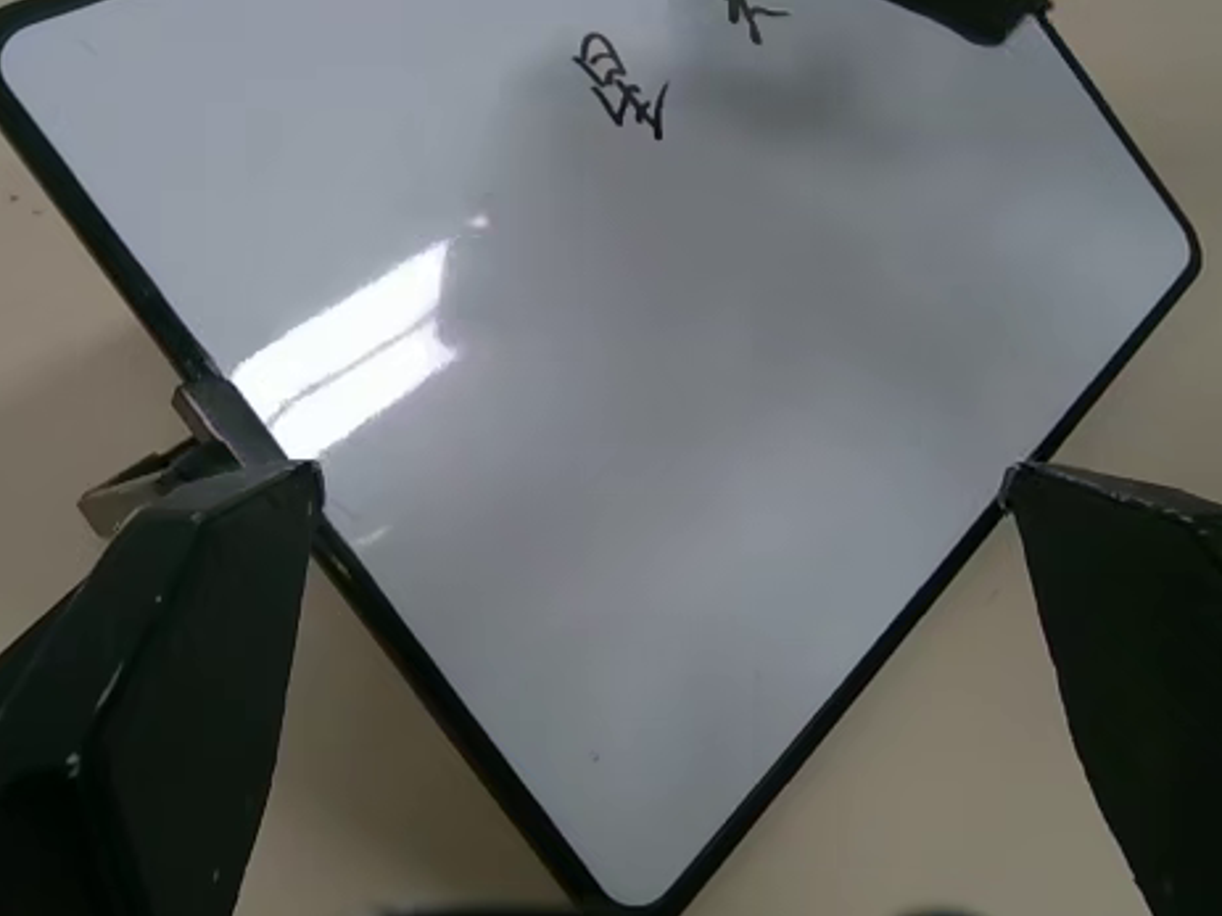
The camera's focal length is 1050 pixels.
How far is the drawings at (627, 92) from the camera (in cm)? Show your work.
Real size ≈ 2.4 cm
Edge pixels: (579, 55), (662, 120)
Size in pixels = sqrt((662 - 579)^2 + (120 - 55)^2) = 105 px
Depth = focal length * real size / size in pixels = 1050 * 2.4 / 105 = 24.0 cm
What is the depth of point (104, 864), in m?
0.061
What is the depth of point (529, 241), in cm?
21.4
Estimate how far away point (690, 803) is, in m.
0.193
